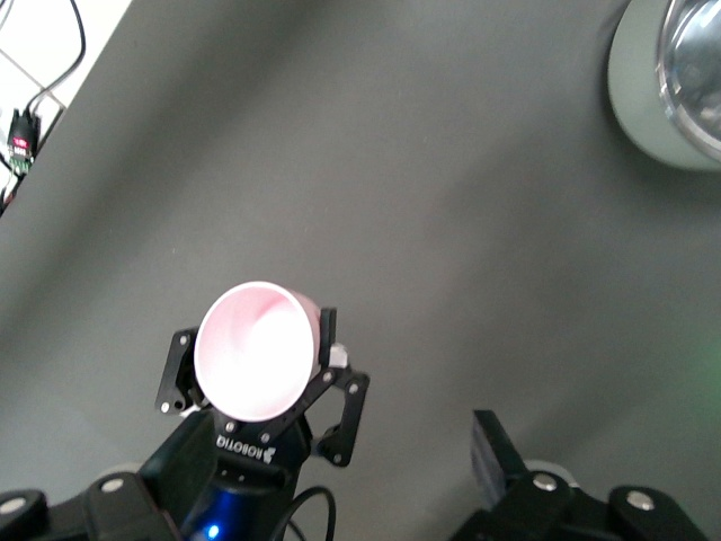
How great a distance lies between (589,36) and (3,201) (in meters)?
0.866

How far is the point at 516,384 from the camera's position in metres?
0.648

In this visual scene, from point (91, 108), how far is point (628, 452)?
941mm

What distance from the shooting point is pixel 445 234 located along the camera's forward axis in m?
0.600

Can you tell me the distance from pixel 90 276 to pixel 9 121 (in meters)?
0.252

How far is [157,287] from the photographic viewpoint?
68.3cm

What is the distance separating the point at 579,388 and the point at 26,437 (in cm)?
97.6

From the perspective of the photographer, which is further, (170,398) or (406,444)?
(406,444)

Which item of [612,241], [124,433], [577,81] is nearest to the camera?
[577,81]

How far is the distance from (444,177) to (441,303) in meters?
0.178

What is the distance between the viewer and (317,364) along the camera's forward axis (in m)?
0.282

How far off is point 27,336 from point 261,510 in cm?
70.4

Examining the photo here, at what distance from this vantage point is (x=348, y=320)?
65.3 centimetres

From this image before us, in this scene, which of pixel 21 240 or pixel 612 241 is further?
pixel 21 240

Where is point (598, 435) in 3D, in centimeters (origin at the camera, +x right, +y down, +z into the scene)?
(35.7, 24.8, 65.6)

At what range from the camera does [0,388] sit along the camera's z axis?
0.786 meters

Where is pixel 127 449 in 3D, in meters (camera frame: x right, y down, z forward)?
(-0.428, 0.321, 0.784)

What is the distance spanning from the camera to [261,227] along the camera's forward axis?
631 mm

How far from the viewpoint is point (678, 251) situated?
56.9cm

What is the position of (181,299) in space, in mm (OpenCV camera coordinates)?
(-285, 42, 682)

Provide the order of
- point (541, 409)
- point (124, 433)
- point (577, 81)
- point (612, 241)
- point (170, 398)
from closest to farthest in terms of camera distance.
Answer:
1. point (170, 398)
2. point (577, 81)
3. point (612, 241)
4. point (541, 409)
5. point (124, 433)

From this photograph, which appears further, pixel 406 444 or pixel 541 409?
pixel 406 444

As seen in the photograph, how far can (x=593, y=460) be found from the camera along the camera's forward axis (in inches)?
26.32
